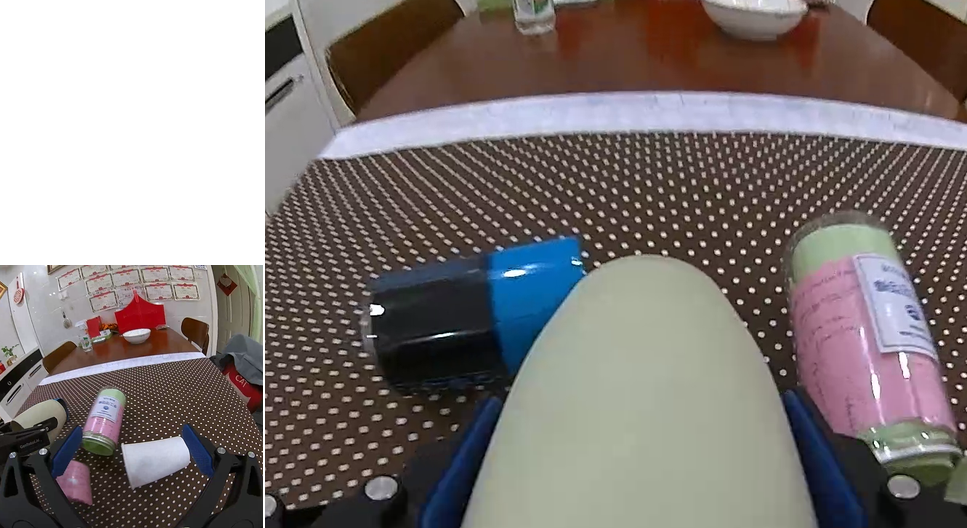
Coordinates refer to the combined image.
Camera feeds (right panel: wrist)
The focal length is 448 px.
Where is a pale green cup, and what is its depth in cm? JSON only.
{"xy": [636, 449], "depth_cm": 7.4}
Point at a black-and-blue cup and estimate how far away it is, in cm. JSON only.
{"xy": [469, 310], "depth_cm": 18.9}
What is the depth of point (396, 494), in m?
0.067
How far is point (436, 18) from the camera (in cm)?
76.7
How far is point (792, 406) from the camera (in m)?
0.100
